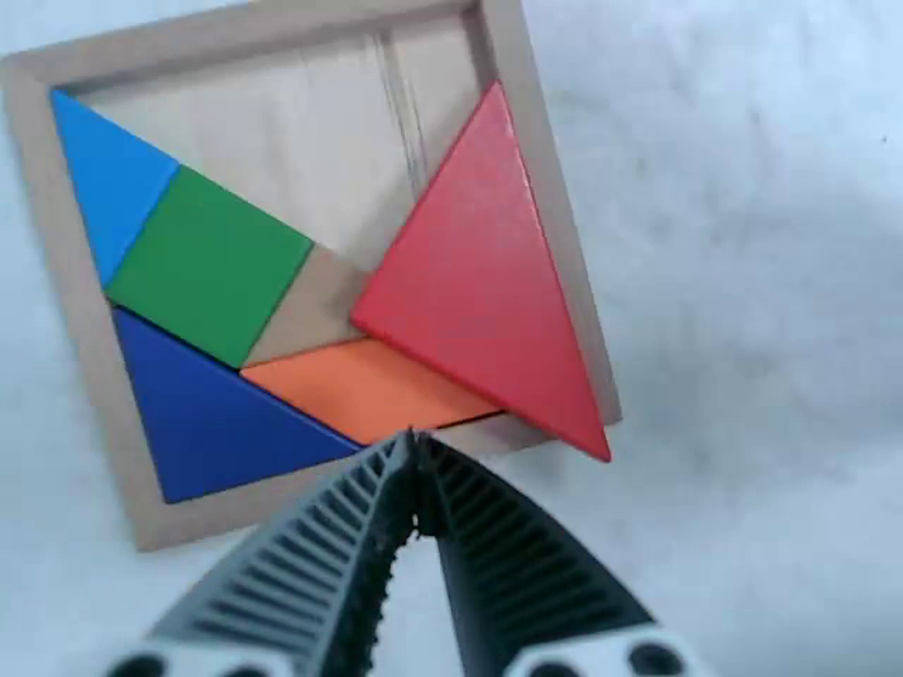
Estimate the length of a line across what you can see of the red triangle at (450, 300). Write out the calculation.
Physical size ~ 4.8 cm
Edges: (362, 327), (555, 270)
Size in the image = sqrt((555 - 362)**2 + (327 - 270)**2) = 201 px
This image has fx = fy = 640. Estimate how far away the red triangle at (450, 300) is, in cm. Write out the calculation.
Depth = focal length * physical size / size in the image = 640 * 4.8 / 201 = 15.3 cm
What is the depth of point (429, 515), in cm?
11.7
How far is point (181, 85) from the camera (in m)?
0.149
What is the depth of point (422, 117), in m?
0.152
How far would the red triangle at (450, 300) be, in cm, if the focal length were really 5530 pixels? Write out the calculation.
Depth = focal length * physical size / size in the image = 5530 * 4.8 / 201 = 132.1 cm
